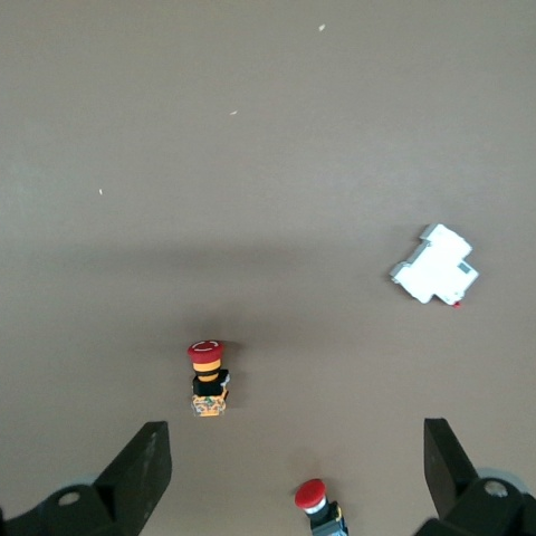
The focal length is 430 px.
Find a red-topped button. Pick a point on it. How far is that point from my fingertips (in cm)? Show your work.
Where the fingertips would meet: at (296, 427), depth ≈ 16.4 cm
Red-topped button: at (308, 496), depth ≈ 48.8 cm
Ahead = object depth - fingertip depth = 48.8 - 16.4 = 32.4 cm
Right of the fingertips ≈ -0.8 cm
Down from the fingertips ≈ 19.8 cm
Total distance = √(ahead² + right² + down²) = √(32.4² + (-0.8)² + 19.8²) = 38.0 cm
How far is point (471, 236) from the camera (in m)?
0.477
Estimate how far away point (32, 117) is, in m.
0.454
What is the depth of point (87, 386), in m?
0.490
